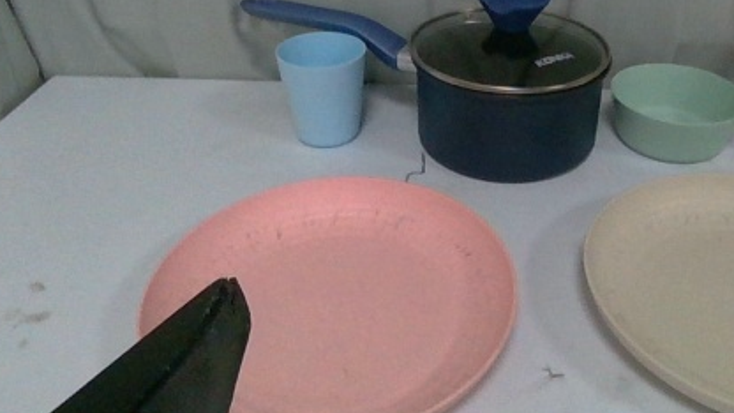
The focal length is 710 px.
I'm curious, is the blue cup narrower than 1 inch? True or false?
false
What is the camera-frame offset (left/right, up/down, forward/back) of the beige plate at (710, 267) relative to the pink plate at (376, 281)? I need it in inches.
9.0 inches to the right / 0.2 inches up / 0.6 inches forward
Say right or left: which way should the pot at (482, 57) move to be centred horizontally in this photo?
left
